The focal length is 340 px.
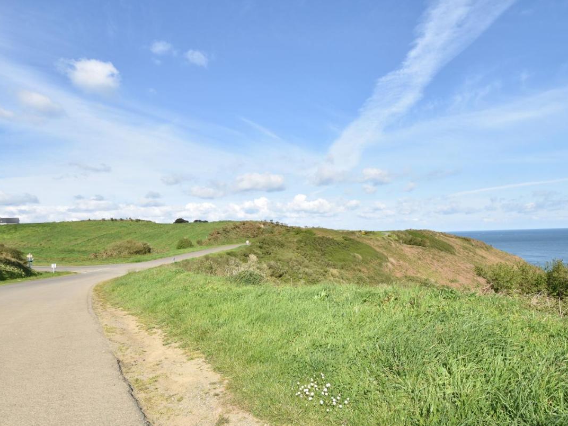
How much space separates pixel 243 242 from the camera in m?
53.8

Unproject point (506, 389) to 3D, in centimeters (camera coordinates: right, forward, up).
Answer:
(269, 421, -214)

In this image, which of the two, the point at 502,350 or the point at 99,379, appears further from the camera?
the point at 99,379

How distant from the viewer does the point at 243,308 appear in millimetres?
9499

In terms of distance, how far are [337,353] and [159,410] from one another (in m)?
2.97

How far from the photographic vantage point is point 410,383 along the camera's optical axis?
4.71 m

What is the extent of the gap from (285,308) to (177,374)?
3.18 metres

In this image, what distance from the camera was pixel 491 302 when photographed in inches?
325

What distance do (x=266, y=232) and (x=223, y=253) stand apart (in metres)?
31.1

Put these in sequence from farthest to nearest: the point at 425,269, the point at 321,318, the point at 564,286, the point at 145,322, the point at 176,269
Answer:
1. the point at 425,269
2. the point at 564,286
3. the point at 176,269
4. the point at 145,322
5. the point at 321,318

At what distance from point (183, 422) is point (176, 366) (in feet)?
7.07

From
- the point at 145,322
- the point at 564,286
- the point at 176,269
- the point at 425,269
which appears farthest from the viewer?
the point at 425,269

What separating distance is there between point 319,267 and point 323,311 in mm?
27163

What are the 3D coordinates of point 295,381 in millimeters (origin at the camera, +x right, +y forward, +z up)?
(192, 5579, -2718)

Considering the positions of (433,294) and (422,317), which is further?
(433,294)

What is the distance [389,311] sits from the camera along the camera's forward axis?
745 centimetres

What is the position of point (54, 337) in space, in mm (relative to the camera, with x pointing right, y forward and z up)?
(-6088, 9175, -3303)

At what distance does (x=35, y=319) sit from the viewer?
37.2 feet

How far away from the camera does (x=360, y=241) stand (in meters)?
54.4

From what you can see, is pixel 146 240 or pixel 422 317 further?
pixel 146 240

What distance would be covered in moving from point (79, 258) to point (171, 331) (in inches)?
1825

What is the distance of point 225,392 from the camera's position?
5.72 metres

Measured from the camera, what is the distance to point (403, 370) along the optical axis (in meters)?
5.04
